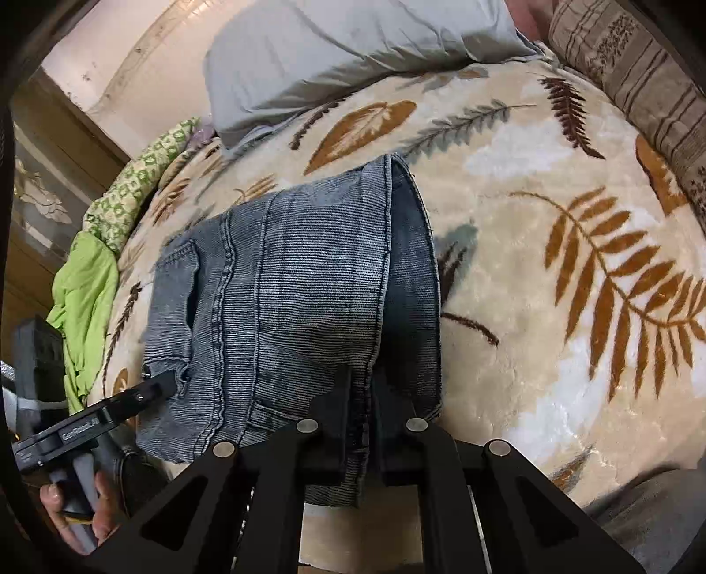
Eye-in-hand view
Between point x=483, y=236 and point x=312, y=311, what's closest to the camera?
point x=312, y=311
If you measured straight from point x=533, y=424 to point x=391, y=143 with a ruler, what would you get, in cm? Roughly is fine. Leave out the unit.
28
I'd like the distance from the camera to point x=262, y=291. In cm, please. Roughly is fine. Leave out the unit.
14
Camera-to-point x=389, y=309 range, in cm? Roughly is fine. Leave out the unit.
13
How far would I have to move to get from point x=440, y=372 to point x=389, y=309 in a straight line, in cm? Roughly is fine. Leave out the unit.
4
